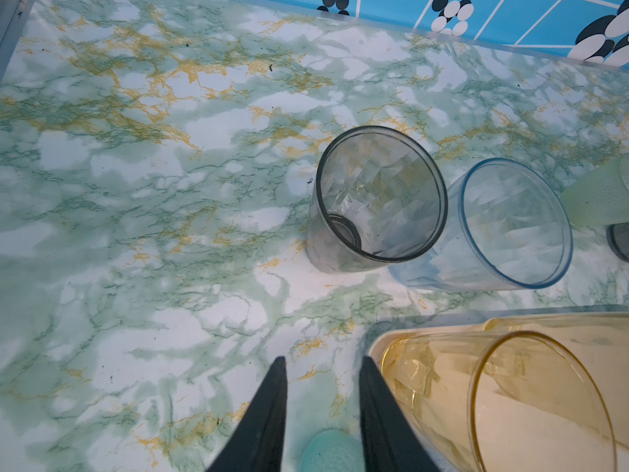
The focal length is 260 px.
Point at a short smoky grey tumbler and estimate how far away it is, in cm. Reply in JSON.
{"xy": [372, 163], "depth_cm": 20.3}
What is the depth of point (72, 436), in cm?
21.1
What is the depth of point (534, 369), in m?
0.17
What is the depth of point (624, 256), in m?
0.36
